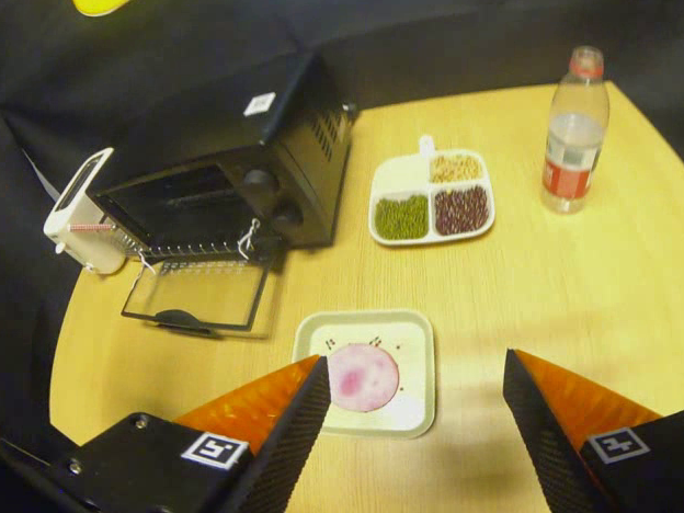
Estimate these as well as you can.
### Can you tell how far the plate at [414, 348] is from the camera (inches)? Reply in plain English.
Looking through the camera, the plate at [414, 348] is about 13.2 in away.

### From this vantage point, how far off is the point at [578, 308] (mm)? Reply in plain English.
The point at [578, 308] is at a depth of 291 mm.

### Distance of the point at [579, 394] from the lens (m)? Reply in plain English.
The point at [579, 394] has a depth from the camera of 0.095 m.

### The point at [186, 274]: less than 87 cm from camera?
Yep

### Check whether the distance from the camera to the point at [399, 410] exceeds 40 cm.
Nope

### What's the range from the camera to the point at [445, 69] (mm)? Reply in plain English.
The z-distance from the camera to the point at [445, 69] is 497 mm.

